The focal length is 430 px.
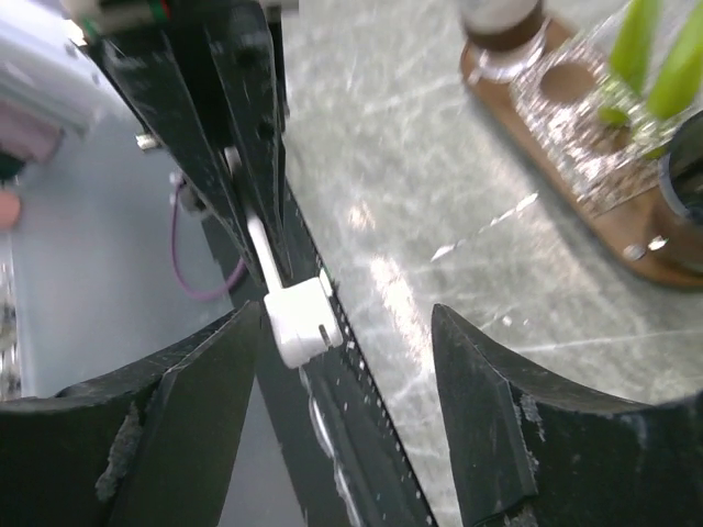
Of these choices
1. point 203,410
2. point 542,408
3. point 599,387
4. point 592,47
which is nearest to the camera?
point 542,408

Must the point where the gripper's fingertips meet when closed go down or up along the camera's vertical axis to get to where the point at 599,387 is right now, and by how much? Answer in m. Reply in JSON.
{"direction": "down", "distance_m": 0.080}

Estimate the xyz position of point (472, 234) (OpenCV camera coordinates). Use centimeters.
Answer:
(10.7, -2.5, 40.6)

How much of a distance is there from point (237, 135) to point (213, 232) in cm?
38.6

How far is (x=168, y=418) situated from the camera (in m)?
0.081

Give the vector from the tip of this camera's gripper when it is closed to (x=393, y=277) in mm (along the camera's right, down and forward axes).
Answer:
(39, -2, 280)

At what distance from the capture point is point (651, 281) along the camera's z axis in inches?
13.29

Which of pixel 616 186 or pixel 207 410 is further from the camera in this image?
pixel 616 186

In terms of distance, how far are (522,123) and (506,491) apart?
37.1 centimetres

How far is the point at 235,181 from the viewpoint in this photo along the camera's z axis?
0.646ft

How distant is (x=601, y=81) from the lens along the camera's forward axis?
0.288 m

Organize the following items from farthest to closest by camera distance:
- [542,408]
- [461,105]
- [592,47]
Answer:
[461,105], [592,47], [542,408]

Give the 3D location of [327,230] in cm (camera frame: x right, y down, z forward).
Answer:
(-3.5, -3.4, 47.5)

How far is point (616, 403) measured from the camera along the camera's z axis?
0.070 m

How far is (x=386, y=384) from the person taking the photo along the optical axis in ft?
1.328

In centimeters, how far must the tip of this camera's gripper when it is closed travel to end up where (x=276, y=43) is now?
12.6

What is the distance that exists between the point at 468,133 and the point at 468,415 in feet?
1.255

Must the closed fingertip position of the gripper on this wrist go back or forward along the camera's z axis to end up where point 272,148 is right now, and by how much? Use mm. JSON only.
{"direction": "forward", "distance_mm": 38}

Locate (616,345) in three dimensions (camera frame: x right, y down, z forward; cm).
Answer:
(20.2, 6.6, 33.7)

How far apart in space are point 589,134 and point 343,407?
0.309 metres

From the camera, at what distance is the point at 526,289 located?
37.5cm

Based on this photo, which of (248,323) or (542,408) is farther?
(248,323)

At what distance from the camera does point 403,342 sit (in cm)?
40.8

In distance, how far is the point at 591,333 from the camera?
0.346 meters

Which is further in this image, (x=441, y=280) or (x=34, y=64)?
(x=34, y=64)

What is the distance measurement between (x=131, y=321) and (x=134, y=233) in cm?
12.6

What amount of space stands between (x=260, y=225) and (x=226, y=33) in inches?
3.22
